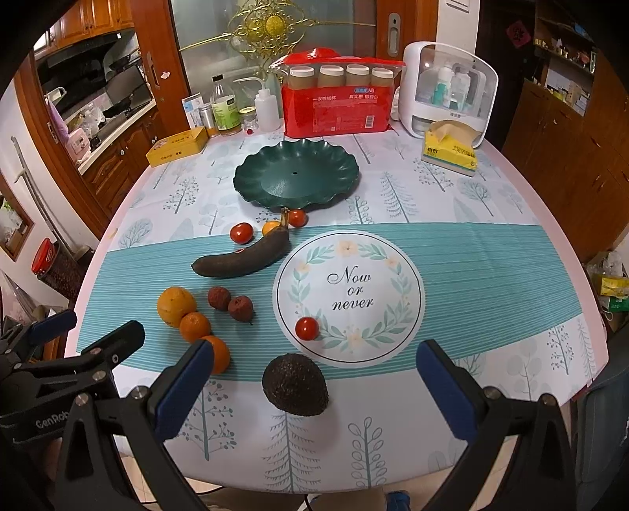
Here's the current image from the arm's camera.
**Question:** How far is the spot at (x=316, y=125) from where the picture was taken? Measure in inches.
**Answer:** 20.3

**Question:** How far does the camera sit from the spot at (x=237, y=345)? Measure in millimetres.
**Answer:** 273

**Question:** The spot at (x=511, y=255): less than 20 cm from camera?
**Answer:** no

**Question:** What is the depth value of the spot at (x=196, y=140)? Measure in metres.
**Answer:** 0.529

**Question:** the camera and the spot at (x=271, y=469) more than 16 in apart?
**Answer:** no

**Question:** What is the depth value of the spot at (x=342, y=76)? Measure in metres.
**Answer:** 0.409

